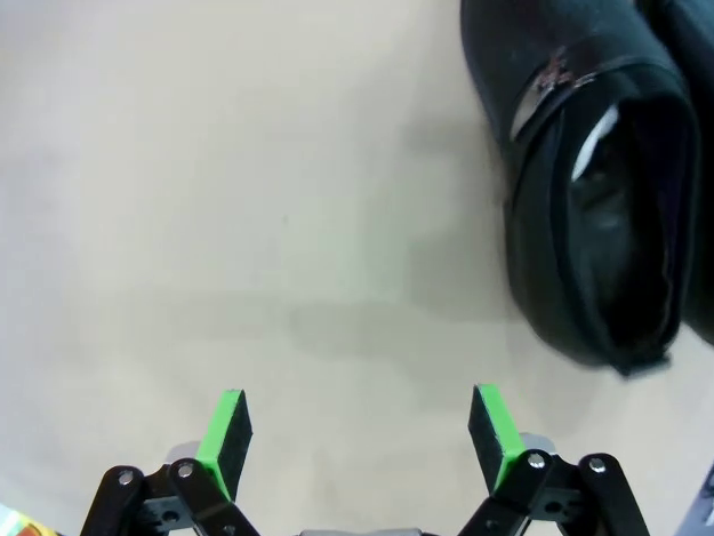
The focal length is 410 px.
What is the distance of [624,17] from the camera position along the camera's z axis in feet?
0.409

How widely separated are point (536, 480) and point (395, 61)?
207 mm

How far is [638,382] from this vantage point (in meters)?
0.234

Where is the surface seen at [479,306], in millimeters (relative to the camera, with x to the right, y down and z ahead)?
(70, 22, 231)

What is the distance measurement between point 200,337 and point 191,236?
0.064 m

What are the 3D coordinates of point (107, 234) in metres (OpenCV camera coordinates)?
(-0.161, -0.022, 0.235)

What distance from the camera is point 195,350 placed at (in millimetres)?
246

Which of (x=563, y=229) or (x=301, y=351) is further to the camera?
(x=301, y=351)

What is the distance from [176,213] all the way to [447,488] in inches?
10.05

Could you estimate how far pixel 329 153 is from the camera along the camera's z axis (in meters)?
0.219

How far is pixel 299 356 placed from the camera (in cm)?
24.2

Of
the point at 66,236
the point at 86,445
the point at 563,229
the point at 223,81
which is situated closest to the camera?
the point at 563,229

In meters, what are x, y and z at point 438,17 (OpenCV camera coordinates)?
(0.046, -0.141, 0.200)

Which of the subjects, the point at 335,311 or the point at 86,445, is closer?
the point at 335,311

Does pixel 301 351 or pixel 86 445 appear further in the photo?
pixel 86 445

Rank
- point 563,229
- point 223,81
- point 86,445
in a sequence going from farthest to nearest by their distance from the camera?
point 86,445 → point 223,81 → point 563,229

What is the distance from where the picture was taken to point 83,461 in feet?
0.904

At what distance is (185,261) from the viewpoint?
9.24 inches

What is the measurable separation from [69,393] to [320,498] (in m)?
0.213

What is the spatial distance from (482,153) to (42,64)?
0.311 m

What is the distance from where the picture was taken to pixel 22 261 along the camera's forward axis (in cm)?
24.2

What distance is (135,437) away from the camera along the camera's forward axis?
264 mm

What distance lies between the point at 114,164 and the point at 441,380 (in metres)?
0.245
